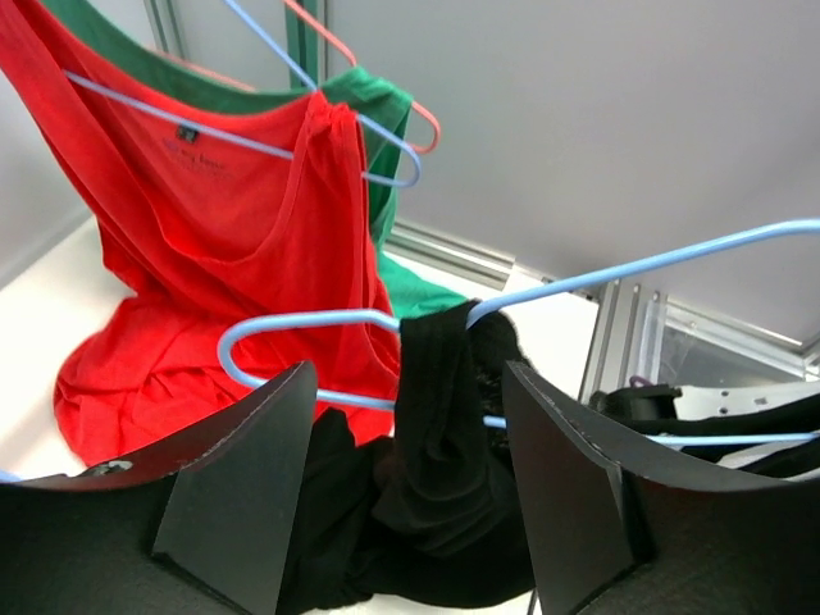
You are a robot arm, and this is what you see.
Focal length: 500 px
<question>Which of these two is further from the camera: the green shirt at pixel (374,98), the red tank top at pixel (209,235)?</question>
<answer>red tank top</answer>
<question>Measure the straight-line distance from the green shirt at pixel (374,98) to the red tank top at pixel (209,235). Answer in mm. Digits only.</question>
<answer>210</answer>
